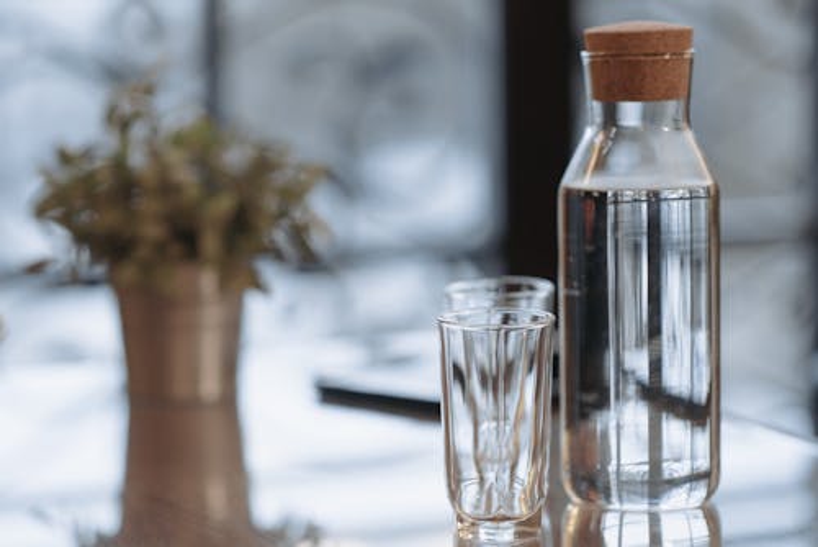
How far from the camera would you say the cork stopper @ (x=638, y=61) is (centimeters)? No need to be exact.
126 centimeters
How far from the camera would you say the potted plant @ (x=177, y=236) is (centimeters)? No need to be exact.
163 centimeters
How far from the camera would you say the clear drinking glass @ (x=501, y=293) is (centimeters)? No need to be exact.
149 centimeters
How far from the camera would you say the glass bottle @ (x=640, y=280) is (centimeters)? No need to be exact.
127 centimeters
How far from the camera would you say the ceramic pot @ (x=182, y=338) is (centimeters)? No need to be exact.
163 centimeters
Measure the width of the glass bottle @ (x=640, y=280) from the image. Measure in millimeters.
92 millimeters
